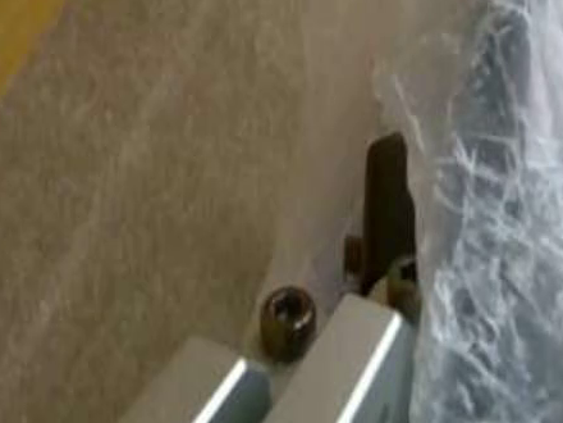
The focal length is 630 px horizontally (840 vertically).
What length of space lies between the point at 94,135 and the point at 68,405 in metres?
0.149

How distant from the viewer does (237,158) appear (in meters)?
0.528

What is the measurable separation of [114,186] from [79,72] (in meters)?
0.075

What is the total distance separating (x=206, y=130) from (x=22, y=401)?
19.2 centimetres

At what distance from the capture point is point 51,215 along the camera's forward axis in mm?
492

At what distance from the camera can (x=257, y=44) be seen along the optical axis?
0.552 meters

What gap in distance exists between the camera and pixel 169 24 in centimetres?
54.0

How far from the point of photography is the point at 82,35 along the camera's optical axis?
52.4 centimetres

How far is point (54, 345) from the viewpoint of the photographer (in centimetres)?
47.5

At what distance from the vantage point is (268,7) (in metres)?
0.561

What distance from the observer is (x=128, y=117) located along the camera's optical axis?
0.517 meters

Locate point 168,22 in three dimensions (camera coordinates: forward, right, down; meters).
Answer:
(0.540, -0.093, -0.120)

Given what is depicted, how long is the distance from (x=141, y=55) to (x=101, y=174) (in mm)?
81

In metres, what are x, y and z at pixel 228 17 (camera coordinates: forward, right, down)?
(0.552, -0.045, -0.128)

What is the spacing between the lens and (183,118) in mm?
526

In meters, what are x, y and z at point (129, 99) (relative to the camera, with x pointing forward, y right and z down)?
(0.521, -0.118, -0.068)
